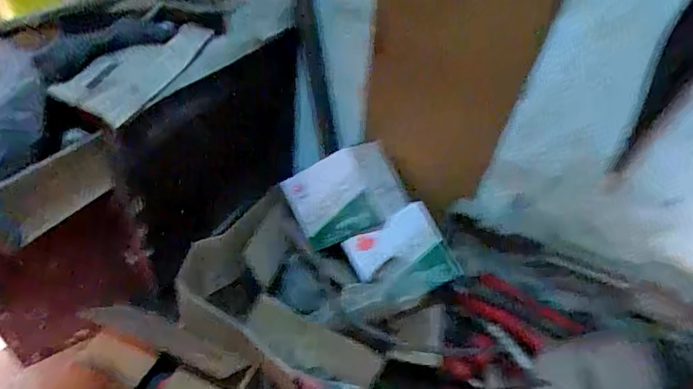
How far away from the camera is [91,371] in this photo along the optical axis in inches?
33.93

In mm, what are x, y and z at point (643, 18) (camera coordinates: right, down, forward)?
(550, -326, 798)

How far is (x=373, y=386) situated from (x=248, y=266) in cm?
43.1

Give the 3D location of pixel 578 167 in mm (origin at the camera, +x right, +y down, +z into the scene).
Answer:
(609, -71, 1130)

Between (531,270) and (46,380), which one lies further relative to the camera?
(531,270)

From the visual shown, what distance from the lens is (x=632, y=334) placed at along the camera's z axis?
116.3 centimetres

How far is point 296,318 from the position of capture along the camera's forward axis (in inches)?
42.78

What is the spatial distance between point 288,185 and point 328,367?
0.467 metres

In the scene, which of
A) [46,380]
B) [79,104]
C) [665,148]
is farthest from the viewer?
[665,148]

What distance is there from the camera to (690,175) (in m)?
1.009

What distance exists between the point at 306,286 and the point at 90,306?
497mm

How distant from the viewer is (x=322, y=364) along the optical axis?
41.44 inches

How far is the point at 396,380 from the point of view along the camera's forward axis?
1.077 m

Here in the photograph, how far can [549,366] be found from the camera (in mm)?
1149

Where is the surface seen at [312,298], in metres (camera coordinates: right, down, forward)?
(-0.087, 0.269, 1.117)

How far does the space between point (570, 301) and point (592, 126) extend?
19.26 inches

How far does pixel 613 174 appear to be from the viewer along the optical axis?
3.609ft

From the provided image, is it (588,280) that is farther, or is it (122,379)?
(588,280)

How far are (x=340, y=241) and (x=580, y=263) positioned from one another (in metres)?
0.650

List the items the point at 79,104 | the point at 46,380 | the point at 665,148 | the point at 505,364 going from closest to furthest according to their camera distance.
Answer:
1. the point at 79,104
2. the point at 46,380
3. the point at 665,148
4. the point at 505,364

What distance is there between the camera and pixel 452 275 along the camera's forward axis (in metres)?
1.151

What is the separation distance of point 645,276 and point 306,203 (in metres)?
0.936

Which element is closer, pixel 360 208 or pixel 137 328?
pixel 137 328
